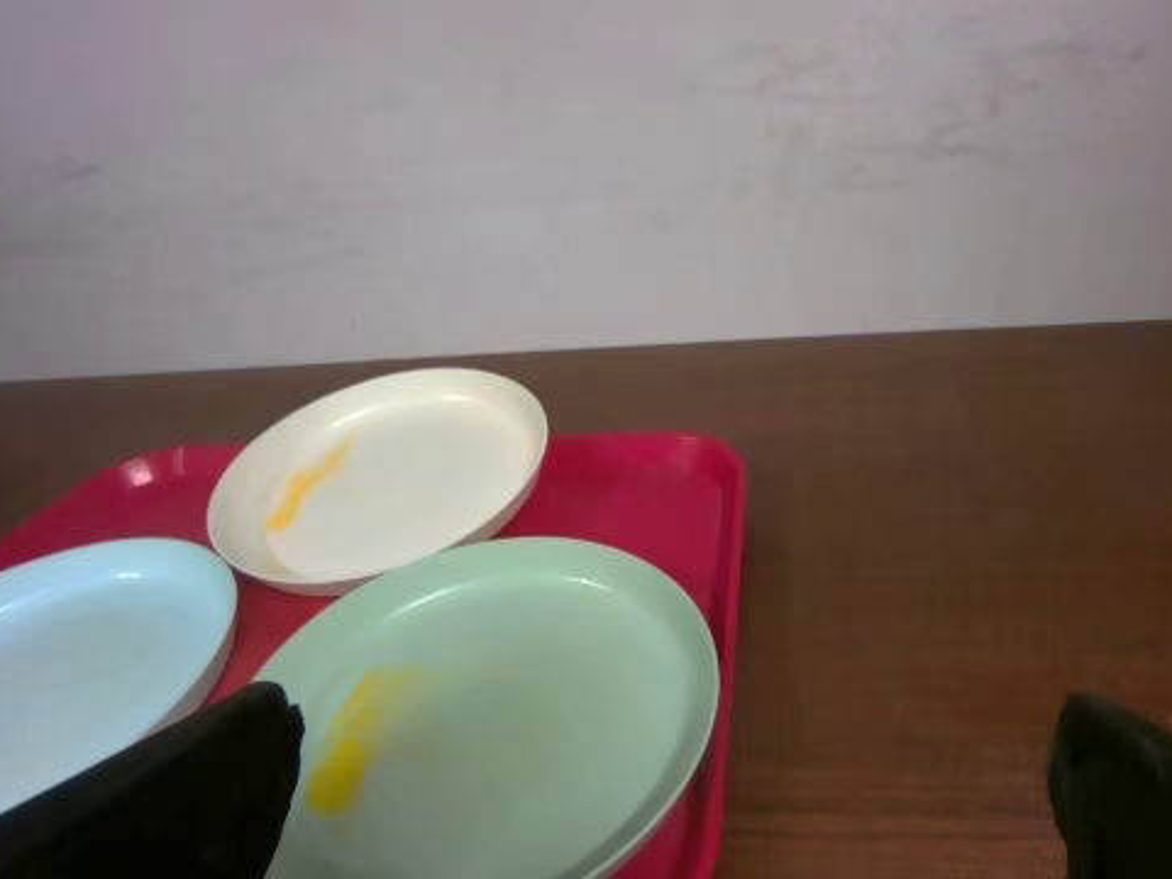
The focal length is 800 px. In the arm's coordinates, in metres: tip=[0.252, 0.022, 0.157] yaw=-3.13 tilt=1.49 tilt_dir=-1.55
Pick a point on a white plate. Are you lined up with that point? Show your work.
White plate: at (384, 477)
Where the gripper would land if it went straight down: below the picture
Gap right in the picture ≈ -0.188 m
Gap up in the picture ≈ 0.327 m
Picture right, in the arm's axes = (cos(yaw), sin(yaw)) = (cos(-3.13), sin(-3.13)) = (-1.000, -0.012)
Picture up, in the arm's axes = (-sin(yaw), cos(yaw)) = (0.012, -1.000)
Move = gap right · picture right + gap up · picture up = -0.188 · (-1.000, -0.012) + 0.327 · (0.012, -1.000) = (0.192, -0.325) m
Target = tip + move = (0.252, 0.022) + (0.192, -0.325) = (0.444, -0.303) m
Length of the move = √(0.192² + (-0.325)²) = 0.377 m
Lined up (within 0.02 m)? 0.377 ≥ 0.02, so no
